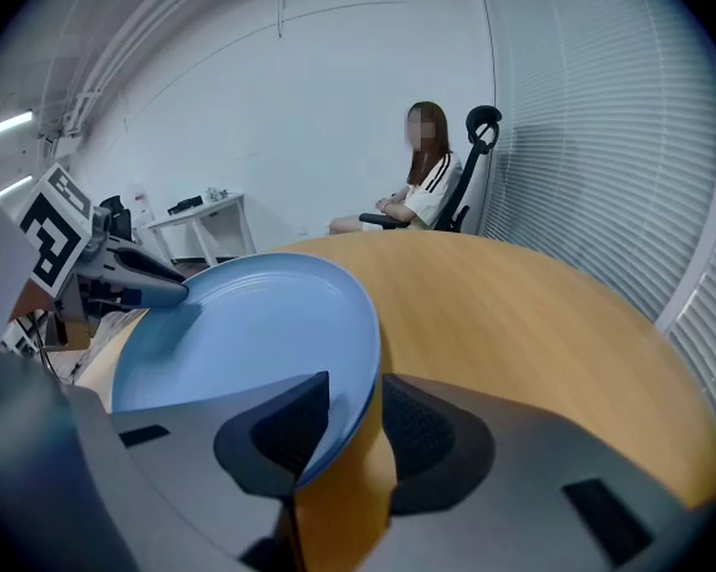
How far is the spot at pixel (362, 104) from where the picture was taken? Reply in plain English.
Around 101.9 centimetres.

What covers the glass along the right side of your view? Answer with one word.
Blinds

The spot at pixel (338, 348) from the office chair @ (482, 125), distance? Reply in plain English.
My estimate is 114.4 centimetres.

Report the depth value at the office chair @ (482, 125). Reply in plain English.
The depth is 65.5 centimetres.

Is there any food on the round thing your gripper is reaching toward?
No, there is no food on it.

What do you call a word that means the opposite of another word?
An antonym

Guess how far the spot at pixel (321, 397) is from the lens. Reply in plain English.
Estimated at 9.0 centimetres.

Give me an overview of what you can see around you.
A blue plate sits on a wooden table, with my gripper jaws close to its edge and another gripper touching it on the left. Behind the table, a person with long hair and a white top sits near a white wall. There are blinds on the right and a small white table with things on it in the background.

